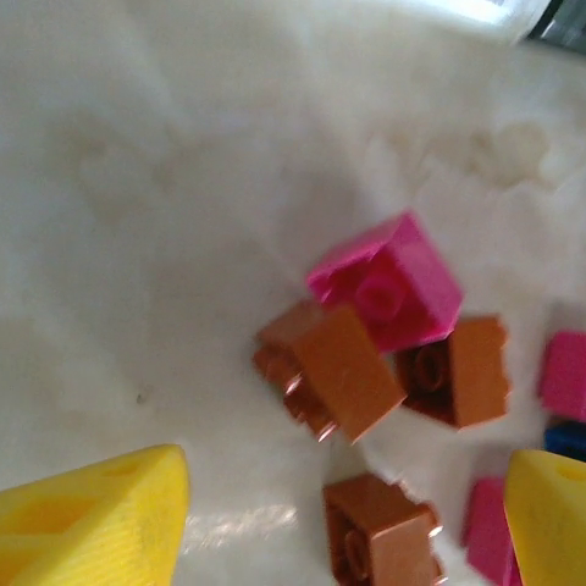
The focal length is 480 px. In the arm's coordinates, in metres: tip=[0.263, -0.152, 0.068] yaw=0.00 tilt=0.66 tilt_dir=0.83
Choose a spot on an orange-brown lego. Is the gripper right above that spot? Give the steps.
Orange-brown lego: pixel (379, 528)
Spot straight below the gripper: (259, 413)
Gap right in the picture ≈ 0.023 m
Gap up in the picture ≈ -0.026 m
Picture right, in the arm's axes = (cos(yaw), sin(yaw)) = (cos(0.00), sin(0.00)) = (1.000, 0.000)
Picture up, in the arm's axes = (-sin(yaw), cos(yaw)) = (0.000, 1.000)
Move = gap right × picture right + gap up × picture up = 0.023 × (1.000, 0.000) + (-0.026) × (0.000, 1.000) = (0.023, -0.026) m
New position = tip + move = (0.263, -0.152) + (0.023, -0.026) = (0.286, -0.178) m
Length of the move = √(0.023² + (-0.026)²) = 0.035 m
Lined up (within 0.02 m)? 0.035 ≥ 0.02, so no
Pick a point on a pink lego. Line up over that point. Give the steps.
Pink lego: pixel (386, 281)
Spot straight below the gripper: (259, 413)
Gap right in the picture ≈ 0.027 m
Gap up in the picture ≈ 0.039 m
Picture right, in the arm's axes = (cos(yaw), sin(yaw)) = (cos(0.00), sin(0.00)) = (1.000, 0.000)
Picture up, in the arm's axes = (-sin(yaw), cos(yaw)) = (0.000, 1.000)
Move = gap right × picture right + gap up × picture up = 0.027 × (1.000, 0.000) + 0.039 × (0.000, 1.000) = (0.027, 0.039) m
New position = tip + move = (0.263, -0.152) + (0.027, 0.039) = (0.290, -0.113) m
Length of the move = √(0.027² + 0.039²) = 0.047 m
Already lined up (within 0.02 m)? 0.047 ≥ 0.02, so no
